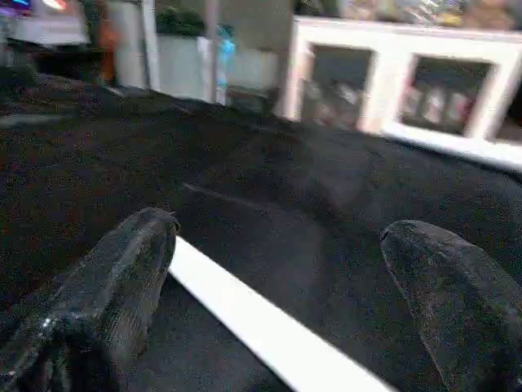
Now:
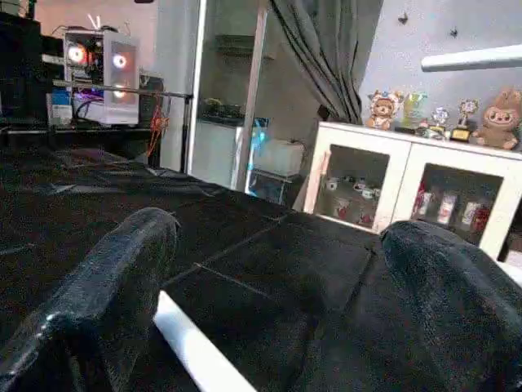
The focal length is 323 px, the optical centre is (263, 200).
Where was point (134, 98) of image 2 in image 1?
[74, 9]
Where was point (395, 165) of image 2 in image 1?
[380, 61]
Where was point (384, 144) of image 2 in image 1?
[368, 37]
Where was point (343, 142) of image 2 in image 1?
[323, 40]
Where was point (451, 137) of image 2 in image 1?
[439, 23]
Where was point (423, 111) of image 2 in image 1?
out of view
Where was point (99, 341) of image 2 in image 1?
on the gripper
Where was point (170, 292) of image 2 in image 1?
hidden
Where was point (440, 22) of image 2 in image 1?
out of view
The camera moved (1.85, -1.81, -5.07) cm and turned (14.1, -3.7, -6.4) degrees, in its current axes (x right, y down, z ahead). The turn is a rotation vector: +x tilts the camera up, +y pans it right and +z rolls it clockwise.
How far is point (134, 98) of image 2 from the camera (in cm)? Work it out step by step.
Same point in image 1: (74, 9)
Lens distortion: small
With the camera's turn undone = (74, 9) rotated by (-14.1, 3.7, 6.4) degrees = (134, 93)
Disparity in y = 93 - 98 = -5 px, too small to triangulate
Estimated depth ~ 159.7 cm
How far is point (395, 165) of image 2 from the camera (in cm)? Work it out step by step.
Same point in image 1: (380, 61)
Lens distortion: small
With the camera's turn undone = (380, 61) rotated by (-14.1, 3.7, 6.4) degrees = (406, 159)
Disparity in x = 406 - 395 = 11 px
Pixels from centre = 406 - 263 = 143 px
Depth = (focal length * move right - pixels from centre * move ahead) / disparity = (323 * 1.85 - 143 * (-5.07)) / 11 = (597.55 - (-725.01)) / 11 = 1322.56 / 11 = 120.2 cm
